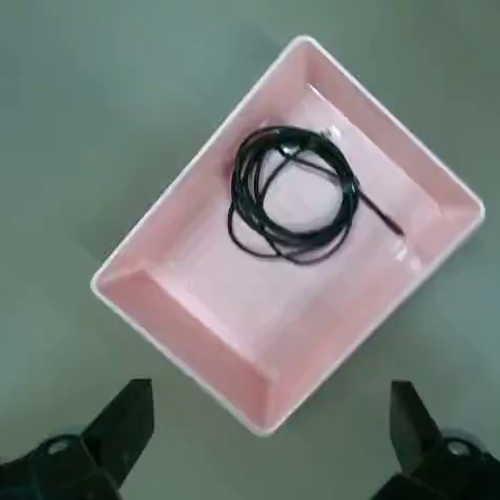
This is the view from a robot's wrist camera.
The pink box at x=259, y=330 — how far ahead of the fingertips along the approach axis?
34.2 centimetres
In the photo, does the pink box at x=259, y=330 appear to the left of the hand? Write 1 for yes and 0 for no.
1
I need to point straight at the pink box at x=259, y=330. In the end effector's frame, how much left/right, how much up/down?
left by 4.2 centimetres and down by 8.7 centimetres
